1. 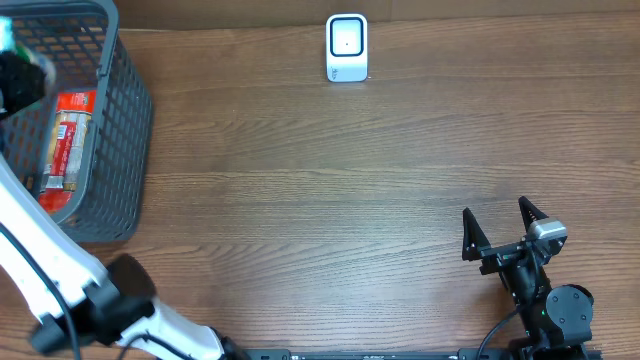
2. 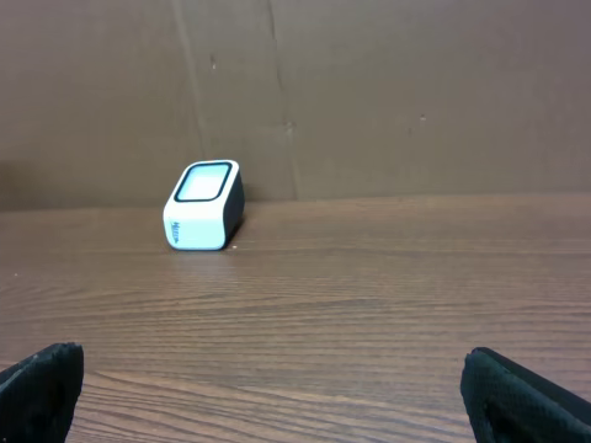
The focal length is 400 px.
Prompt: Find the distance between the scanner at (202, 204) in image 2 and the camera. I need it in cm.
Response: Looks like 52.3 centimeters.

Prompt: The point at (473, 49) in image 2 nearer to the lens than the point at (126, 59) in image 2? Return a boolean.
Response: True

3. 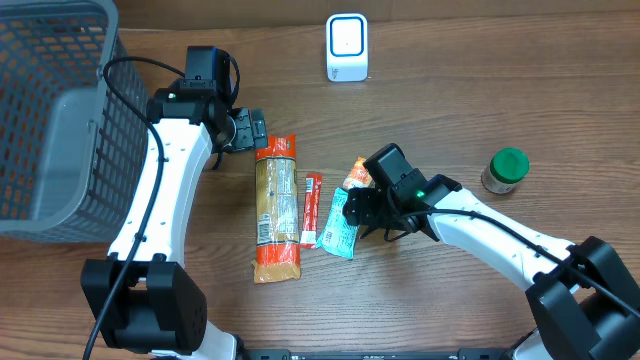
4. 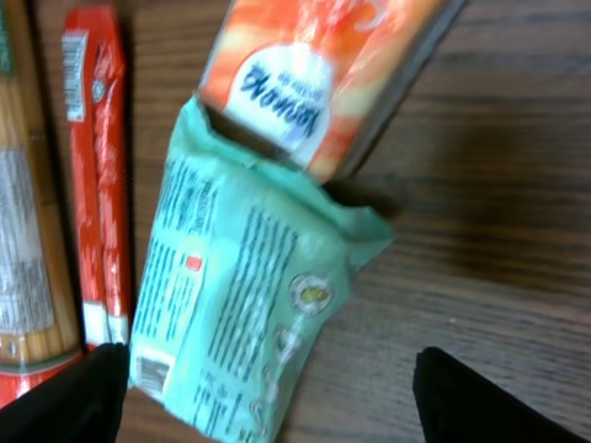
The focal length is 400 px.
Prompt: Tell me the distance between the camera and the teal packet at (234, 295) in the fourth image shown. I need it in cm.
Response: Looks like 12.6 centimeters.

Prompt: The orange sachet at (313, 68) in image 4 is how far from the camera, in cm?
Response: About 9.9 centimeters from the camera.

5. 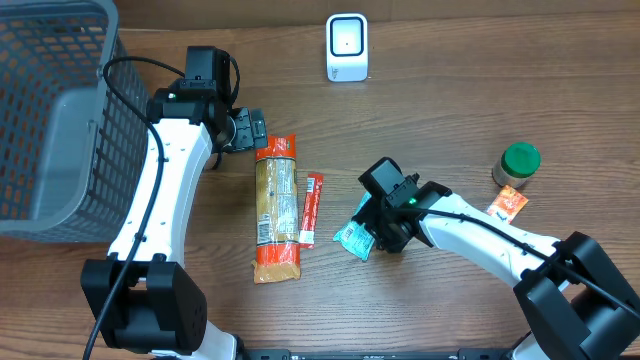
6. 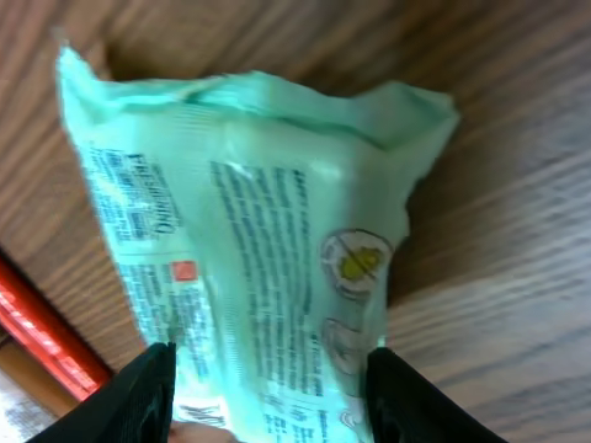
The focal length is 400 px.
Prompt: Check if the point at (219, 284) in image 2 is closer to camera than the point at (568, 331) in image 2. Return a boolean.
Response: False

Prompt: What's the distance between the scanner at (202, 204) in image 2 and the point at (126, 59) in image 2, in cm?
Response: roughly 28.8 centimeters

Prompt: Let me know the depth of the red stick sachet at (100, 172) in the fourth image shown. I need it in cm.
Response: It's 15.6 centimeters away.

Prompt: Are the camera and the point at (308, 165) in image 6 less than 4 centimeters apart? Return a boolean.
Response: False

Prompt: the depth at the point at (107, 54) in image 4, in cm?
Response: Close to 14.3 centimeters.

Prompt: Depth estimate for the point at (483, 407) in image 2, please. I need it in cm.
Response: Approximately 8.8 centimeters.

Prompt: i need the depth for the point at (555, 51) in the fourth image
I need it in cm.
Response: It's about 10.1 centimeters away.

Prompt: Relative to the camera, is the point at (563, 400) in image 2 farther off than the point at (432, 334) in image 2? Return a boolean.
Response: False

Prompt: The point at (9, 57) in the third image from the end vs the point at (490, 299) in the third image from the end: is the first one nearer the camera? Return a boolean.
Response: False

